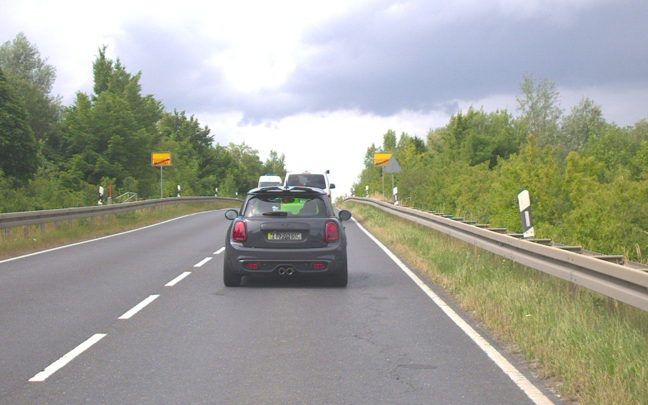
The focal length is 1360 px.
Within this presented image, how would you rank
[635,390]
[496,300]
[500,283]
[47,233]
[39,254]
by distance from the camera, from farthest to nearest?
[47,233], [39,254], [500,283], [496,300], [635,390]

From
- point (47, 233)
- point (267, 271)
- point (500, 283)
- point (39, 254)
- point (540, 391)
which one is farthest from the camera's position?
point (47, 233)

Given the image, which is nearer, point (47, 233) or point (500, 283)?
point (500, 283)

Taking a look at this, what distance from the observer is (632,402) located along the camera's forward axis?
8370 mm

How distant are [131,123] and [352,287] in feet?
179

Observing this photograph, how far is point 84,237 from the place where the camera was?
33285 millimetres

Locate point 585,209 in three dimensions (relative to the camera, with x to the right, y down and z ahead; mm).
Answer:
(5346, 152, 27879)

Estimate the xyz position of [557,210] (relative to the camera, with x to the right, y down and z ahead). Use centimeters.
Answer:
(494, 16, 2880)

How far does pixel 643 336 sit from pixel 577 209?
15.7m

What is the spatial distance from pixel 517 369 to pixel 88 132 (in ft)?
210

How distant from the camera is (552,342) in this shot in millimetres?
11650

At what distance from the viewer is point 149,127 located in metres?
74.5

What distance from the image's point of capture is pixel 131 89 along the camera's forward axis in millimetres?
75035

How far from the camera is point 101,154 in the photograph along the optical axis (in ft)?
241

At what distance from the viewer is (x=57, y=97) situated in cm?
7606

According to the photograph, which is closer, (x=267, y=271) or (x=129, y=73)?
(x=267, y=271)

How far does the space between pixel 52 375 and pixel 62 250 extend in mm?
18294

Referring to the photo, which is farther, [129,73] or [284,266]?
[129,73]

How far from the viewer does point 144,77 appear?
7477 cm

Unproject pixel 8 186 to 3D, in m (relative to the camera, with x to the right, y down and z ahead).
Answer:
(-9.39, -0.46, 40.42)

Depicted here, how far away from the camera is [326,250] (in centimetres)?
1824

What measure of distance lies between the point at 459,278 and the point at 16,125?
2990 cm

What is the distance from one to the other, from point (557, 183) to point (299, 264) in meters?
11.9
